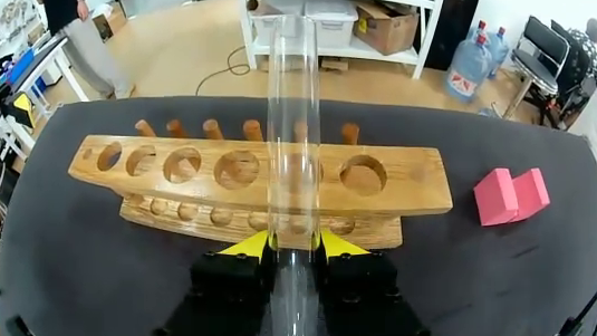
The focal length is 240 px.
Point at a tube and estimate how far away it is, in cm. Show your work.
Position in the image: (295, 116)
Opposite edges: (269, 208), (317, 208)
Size in the image = 317 - 269 = 48 px
Real size ≈ 1.9 cm
Distance = focal length * real size / size in the image = 240 * 1.9 / 48 = 9.5 cm
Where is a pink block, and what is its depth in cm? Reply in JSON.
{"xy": [496, 194], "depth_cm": 14.9}
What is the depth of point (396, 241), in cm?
15.2
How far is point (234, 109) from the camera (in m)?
0.252
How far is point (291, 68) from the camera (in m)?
0.098
